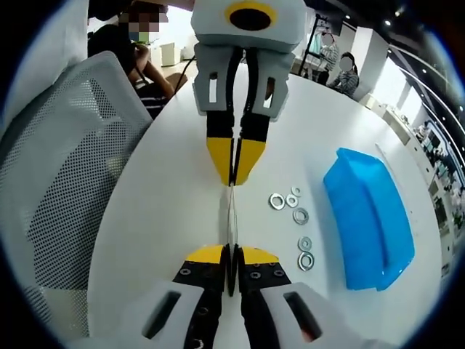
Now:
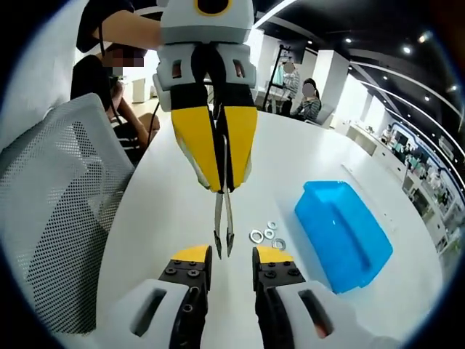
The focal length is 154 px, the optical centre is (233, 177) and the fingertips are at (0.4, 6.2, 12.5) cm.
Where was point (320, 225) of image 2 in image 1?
[348, 203]
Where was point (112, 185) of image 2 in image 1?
[128, 137]
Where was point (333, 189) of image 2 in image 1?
[367, 165]
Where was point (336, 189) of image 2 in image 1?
[370, 166]
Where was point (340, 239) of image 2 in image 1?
[366, 226]
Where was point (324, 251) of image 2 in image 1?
[347, 235]
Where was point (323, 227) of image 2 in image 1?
[351, 208]
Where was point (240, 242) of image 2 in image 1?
[257, 206]
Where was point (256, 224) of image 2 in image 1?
[279, 189]
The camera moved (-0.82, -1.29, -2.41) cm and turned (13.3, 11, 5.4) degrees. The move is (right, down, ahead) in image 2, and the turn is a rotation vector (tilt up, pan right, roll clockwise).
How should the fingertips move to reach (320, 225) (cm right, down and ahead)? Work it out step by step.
In image 1: (348, 203)
Lens distortion: too large to triangulate
Depth by eye ≈ 16.8 cm
Right of the camera ≈ 11.3 cm
Down from the camera ≈ 6.1 cm
From the fingertips = (right, down, depth) − fingertips = (11.3, 6.1, 16.8) − (0.4, 6.2, 12.5) = (10.9, -0.1, 4.3) cm
Would the fingertips close on that exact spot? no
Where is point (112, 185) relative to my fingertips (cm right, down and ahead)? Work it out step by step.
In image 1: (128, 137)
Lens distortion: too large to triangulate
Depth by eye ≈ 18.7 cm
Right of the camera ≈ -19.1 cm
Down from the camera ≈ 1.2 cm
From the fingertips = (right, down, depth) − fingertips = (-19.1, 1.2, 18.7) − (0.4, 6.2, 12.5) = (-19.5, -5.0, 6.2) cm
Would the fingertips close on that exact spot? no
